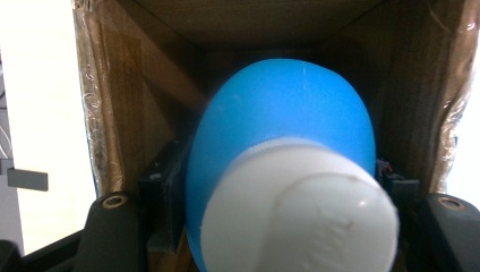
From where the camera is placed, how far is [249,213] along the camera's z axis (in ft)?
0.173

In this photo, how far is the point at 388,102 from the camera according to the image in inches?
3.07

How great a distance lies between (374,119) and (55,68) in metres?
0.292

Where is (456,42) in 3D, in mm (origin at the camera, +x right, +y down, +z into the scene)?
(55, -24, 62)

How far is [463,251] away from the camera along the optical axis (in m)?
0.049

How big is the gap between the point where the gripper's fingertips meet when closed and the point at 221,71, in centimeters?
13.3

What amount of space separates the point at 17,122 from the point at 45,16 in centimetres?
11.6

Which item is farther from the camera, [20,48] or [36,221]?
[36,221]

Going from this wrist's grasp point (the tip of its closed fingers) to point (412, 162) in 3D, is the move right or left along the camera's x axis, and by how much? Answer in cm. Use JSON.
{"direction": "right", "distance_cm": 3.7}

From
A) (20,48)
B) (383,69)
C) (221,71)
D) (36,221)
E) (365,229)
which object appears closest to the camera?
(365,229)

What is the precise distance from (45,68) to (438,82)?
31.6 centimetres

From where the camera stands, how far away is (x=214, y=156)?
7.2 cm

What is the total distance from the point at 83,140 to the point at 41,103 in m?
0.057

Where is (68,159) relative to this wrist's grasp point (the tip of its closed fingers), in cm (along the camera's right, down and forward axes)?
(-19.6, 1.7, 15.1)

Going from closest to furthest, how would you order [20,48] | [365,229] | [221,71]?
[365,229]
[221,71]
[20,48]

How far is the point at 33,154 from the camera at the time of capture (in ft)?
0.876

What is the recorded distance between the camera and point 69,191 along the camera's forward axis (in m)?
0.271

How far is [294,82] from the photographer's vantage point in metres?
0.073

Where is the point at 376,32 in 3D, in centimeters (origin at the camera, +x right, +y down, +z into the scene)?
(4.8, -3.7, 8.6)

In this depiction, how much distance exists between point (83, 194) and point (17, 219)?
0.090 meters

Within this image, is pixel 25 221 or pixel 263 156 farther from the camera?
pixel 25 221

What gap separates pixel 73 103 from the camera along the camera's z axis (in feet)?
0.831

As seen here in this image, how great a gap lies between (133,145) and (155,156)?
0.017 m

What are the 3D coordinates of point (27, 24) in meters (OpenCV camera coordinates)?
(-0.211, -0.111, 0.242)

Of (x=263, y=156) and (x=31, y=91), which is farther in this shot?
(x=31, y=91)

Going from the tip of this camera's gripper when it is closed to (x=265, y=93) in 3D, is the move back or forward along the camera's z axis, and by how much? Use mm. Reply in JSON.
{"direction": "back", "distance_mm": 41}

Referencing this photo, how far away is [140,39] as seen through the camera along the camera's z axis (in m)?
0.074
